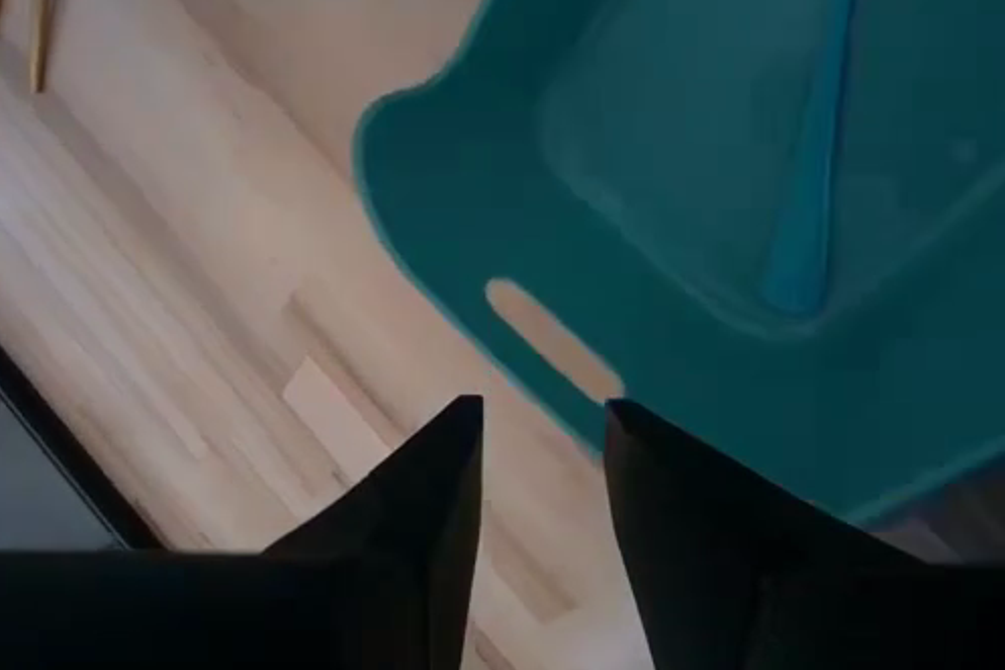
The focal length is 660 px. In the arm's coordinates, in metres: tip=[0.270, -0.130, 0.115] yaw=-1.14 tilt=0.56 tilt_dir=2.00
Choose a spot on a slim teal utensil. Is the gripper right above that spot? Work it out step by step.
Slim teal utensil: pixel (795, 286)
Going straight down, the gripper lands at: (734, 269)
Error right in the picture ~ 0.019 m
Error up in the picture ~ -0.002 m
Picture right, in the arm's axes = (cos(yaw), sin(yaw)) = (cos(-1.14), sin(-1.14)) = (0.418, -0.909)
Picture up, in the arm's axes = (-sin(yaw), cos(yaw)) = (0.909, 0.418)
Move = error right * picture right + error up * picture up = 0.019 * (0.418, -0.909) + (-0.002) * (0.909, 0.418) = (0.006, -0.018) m
Goal = tip + move = (0.270, -0.130) + (0.006, -0.018) = (0.276, -0.148) m
Length of the move = sqrt(0.006**2 + (-0.018)**2) = 0.019 m
Lined up (within 0.02 m)? 0.019 < 0.02, so yes
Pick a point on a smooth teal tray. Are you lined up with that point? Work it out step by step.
Smooth teal tray: pixel (593, 169)
Going straight down, the gripper lands at: (734, 269)
Error right in the picture ~ -0.048 m
Error up in the picture ~ 0.029 m
Picture right, in the arm's axes = (cos(yaw), sin(yaw)) = (cos(-1.14), sin(-1.14)) = (0.418, -0.909)
Picture up, in the arm's axes = (-sin(yaw), cos(yaw)) = (0.909, 0.418)
Move = error right * picture right + error up * picture up = -0.048 * (0.418, -0.909) + 0.029 * (0.909, 0.418) = (0.006, 0.056) m
Goal = tip + move = (0.270, -0.130) + (0.006, 0.056) = (0.276, -0.074) m
Length of the move = sqrt(0.006**2 + 0.056**2) = 0.056 m
Lined up (within 0.02 m)? 0.056 >= 0.02, so no
